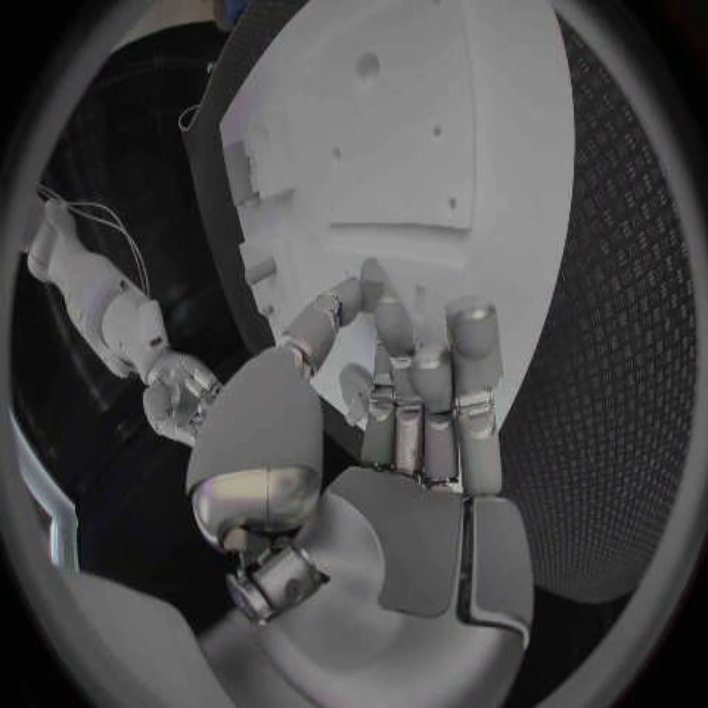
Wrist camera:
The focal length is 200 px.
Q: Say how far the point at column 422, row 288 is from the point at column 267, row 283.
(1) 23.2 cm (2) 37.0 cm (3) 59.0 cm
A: 1
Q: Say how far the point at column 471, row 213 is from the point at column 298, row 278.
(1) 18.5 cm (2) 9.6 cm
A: 1
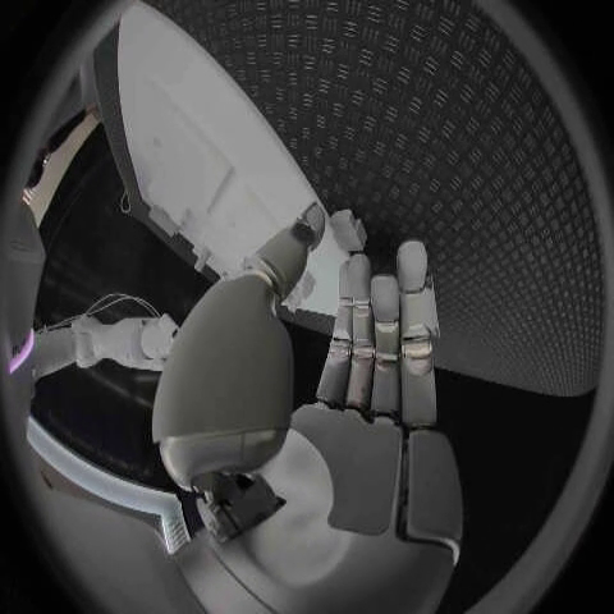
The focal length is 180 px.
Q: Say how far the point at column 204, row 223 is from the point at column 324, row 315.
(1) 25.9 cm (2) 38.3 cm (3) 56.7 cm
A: 1
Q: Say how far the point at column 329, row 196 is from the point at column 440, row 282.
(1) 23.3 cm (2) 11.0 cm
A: 2
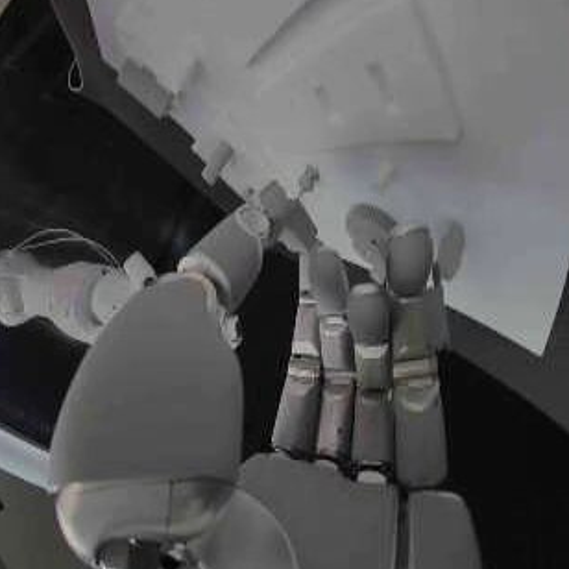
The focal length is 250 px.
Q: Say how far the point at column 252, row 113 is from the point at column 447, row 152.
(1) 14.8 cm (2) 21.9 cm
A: 1
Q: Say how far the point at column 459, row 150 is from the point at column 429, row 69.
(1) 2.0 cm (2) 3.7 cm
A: 2
